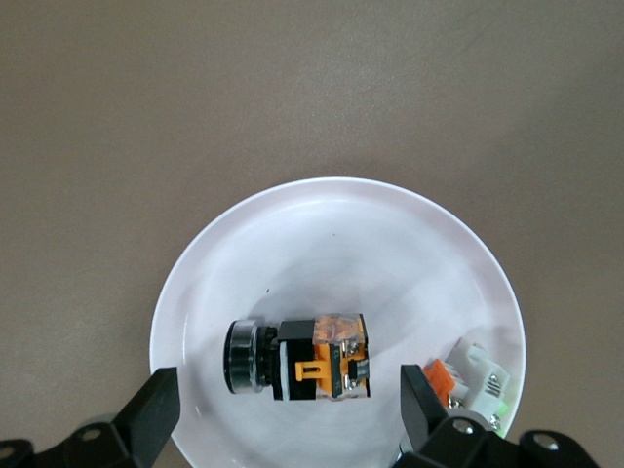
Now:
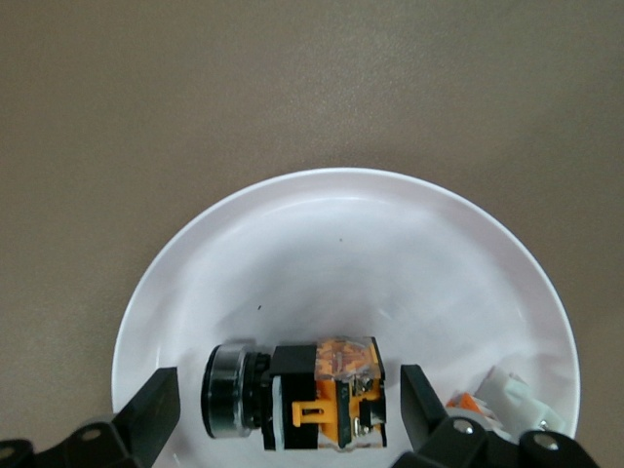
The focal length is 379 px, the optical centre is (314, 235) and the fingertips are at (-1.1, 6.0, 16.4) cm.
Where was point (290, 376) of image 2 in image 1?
[293, 341]
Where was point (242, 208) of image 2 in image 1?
[252, 210]
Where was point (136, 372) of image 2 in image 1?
[169, 344]
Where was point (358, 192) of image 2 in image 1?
[348, 196]
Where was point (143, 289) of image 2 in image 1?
[174, 277]
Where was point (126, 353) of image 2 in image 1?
[161, 328]
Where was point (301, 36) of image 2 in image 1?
[300, 69]
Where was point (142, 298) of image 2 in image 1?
[173, 284]
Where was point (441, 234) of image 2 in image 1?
[416, 230]
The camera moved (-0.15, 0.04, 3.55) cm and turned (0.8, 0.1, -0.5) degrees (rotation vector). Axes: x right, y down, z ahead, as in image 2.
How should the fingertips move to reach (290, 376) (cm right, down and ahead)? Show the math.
In image 1: (293, 341)
Lens distortion: small
Corrected for the turn = (293, 341) rotated by (-0.8, -0.1, 0.5) degrees = (291, 347)
Shift in y = 347 - 376 = -29 px
Pixels from centre = 347 - 235 = 112 px
Depth = (focal length · move down - pixels from centre · move ahead) / shift = (379 · 0.04 - 112 · 3.55) / (-29) = (15.16 - 397.6) / (-29) = -382.44 / (-29) = 13.2 cm
Right of the camera = (x - centre x) · depth / focal length = (290 - 314) · 13.2 / 379 = -0.8 cm
Down from the camera = (y - centre y) · depth / focal length = (376 - 235) · 13.2 / 379 = 4.9 cm
From the fingertips = (right, down, depth) - fingertips = (-0.8, 4.9, 13.2) - (-1.1, 6.0, 16.4) = (0.3, -1.1, -3.2) cm
Between the fingers? maybe
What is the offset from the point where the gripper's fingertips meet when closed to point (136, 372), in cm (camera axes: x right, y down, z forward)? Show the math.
In image 1: (169, 344)
Lens distortion: small
Corrected for the turn = (169, 344) rotated by (-0.8, -0.1, 0.5) degrees = (167, 349)
Shift in x = 167 - 136 = 31 px
Pixels from centre = 167 - 314 = -147 px
Depth = (focal length · move right - pixels from centre · move ahead) / shift = (379 · (-0.15) - (-147) · 3.55) / 31 = (-56.85 - (-521.85)) / 31 = 465 / 31 = 15.0 cm
Right of the camera = (x - centre x) · depth / focal length = (136 - 314) · 15.0 / 379 = -7.0 cm
Down from the camera = (y - centre y) · depth / focal length = (372 - 235) · 15.0 / 379 = 5.4 cm
From the fingertips = (right, down, depth) - fingertips = (-7.0, 5.4, 15.0) - (-1.1, 6.0, 16.4) = (-5.9, -0.6, -1.4) cm
Between the fingers? no
